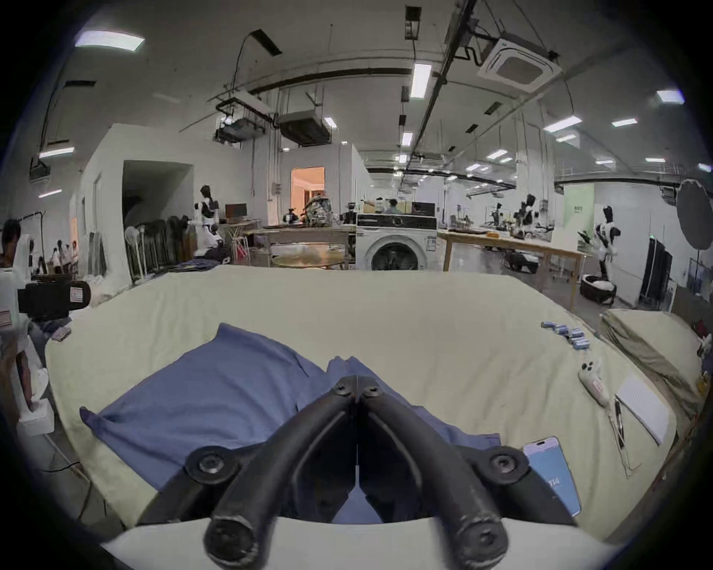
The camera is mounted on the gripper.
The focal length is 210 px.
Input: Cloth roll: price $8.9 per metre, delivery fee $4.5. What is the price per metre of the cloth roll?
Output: $8.9 per metre
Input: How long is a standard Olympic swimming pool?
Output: 50 metres
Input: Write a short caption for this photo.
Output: Robot gripper over a cloth-covered table in a workshop
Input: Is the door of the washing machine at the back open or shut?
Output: The washing machine's door is shut.
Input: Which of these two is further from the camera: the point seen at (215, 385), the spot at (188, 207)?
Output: the spot at (188, 207)
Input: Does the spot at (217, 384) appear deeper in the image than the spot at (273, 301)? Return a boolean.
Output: false
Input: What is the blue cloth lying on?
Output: The blue cloth is lying on the table with the pale cover.
